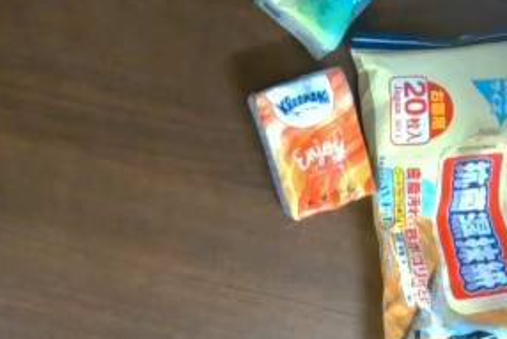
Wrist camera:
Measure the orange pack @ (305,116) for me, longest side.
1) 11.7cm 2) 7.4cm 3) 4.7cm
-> 2)
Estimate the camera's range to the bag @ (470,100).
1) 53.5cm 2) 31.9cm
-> 2)
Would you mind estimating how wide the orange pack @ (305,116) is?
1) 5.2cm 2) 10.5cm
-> 1)
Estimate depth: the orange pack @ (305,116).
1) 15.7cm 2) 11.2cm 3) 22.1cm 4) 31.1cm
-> 4)
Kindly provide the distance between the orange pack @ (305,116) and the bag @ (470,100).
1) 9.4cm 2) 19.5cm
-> 1)
